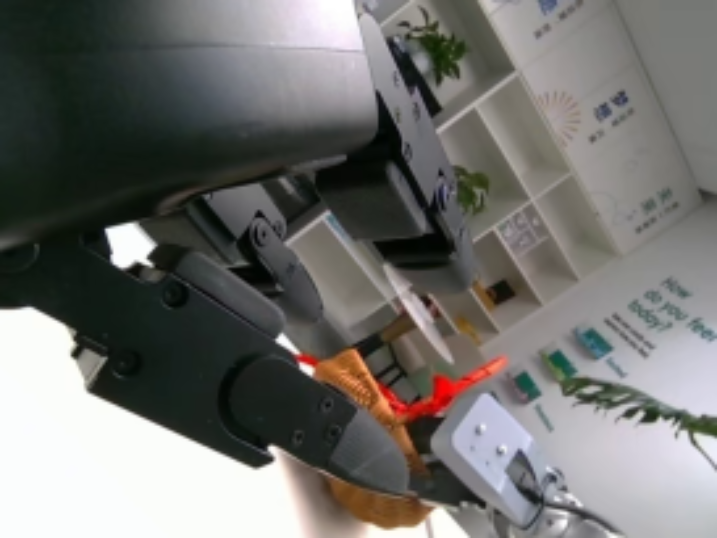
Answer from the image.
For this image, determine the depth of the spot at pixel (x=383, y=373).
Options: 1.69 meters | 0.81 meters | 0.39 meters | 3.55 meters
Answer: 3.55 meters
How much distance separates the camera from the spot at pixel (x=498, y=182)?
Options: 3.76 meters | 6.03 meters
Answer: 3.76 meters
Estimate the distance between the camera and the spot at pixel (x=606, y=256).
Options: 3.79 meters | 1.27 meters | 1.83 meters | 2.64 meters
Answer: 3.79 meters
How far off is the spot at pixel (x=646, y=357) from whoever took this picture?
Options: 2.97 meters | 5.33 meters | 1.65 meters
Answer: 2.97 meters
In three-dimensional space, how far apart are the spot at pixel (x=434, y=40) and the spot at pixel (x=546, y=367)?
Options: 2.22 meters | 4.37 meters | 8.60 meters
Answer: 2.22 meters
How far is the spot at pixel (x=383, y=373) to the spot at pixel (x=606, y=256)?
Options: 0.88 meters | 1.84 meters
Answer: 1.84 meters
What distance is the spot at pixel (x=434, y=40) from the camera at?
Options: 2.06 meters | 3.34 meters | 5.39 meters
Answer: 3.34 meters
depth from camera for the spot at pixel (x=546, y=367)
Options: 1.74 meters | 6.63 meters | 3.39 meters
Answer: 3.39 meters
